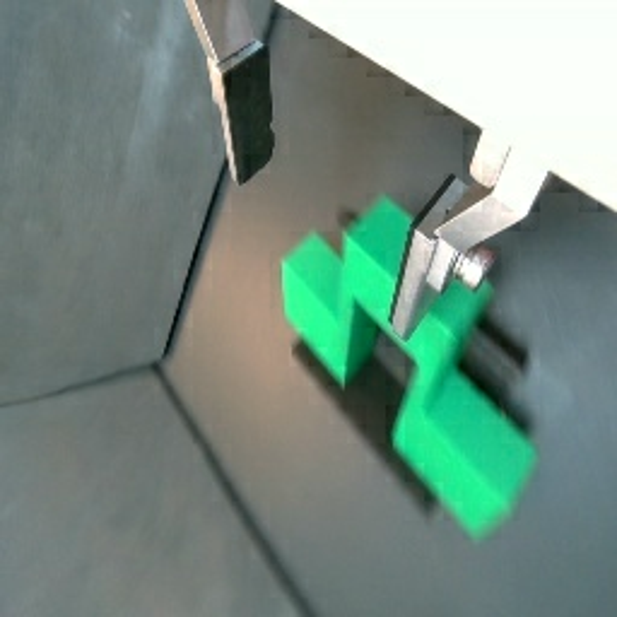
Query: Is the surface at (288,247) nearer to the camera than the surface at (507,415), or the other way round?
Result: It looks like the surface at (507,415) is nearer.
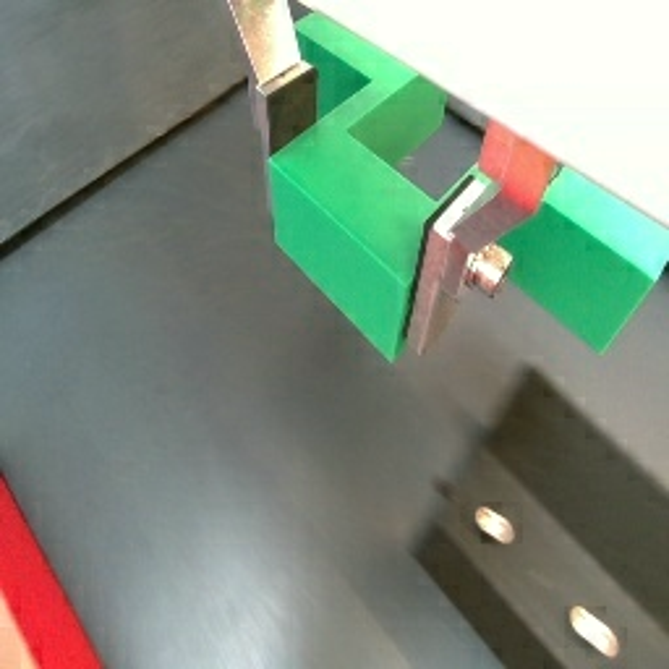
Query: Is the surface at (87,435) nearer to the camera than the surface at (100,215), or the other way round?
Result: It looks like the surface at (87,435) is nearer.
